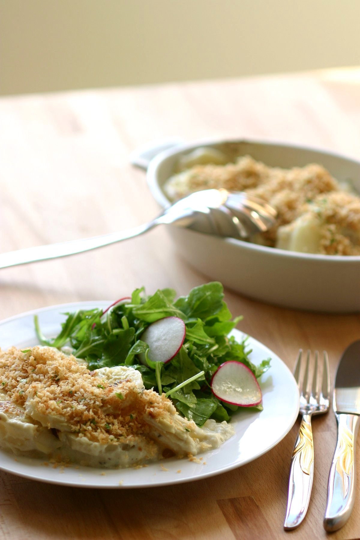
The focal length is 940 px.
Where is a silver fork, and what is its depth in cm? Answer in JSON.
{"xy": [305, 438], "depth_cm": 67.8}
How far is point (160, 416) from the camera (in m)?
0.617
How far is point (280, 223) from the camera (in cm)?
91.4
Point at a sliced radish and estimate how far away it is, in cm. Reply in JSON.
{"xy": [163, 339], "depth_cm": 69.5}
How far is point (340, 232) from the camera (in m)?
0.877
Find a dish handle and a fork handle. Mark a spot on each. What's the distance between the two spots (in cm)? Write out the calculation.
Dish handle: pixel (151, 151), depth: about 103.4 cm
Fork handle: pixel (300, 475), depth: about 64.2 cm
Difference across the image: about 29.3 cm
Depth difference = 103.4 - 64.2 = 39.2 cm
Straight-line distance = sqrt(difference across the image^2 + depth difference^2) = sqrt(29.3^2 + 39.2^2) = 48.9 cm
